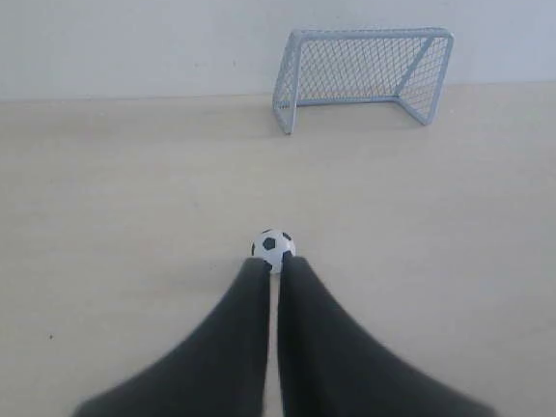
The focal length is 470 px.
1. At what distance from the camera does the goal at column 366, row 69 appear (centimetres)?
65 cm
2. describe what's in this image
A small black and white soccer ball sits on a pale surface in front of the dark gripper, with a small white netted goal farther back.
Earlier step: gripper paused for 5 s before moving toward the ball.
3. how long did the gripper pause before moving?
5 s
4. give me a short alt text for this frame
Toy soccer ball and mini goal on a light tabletop, seen from a gripper camera.
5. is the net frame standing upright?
Yes, it's upright
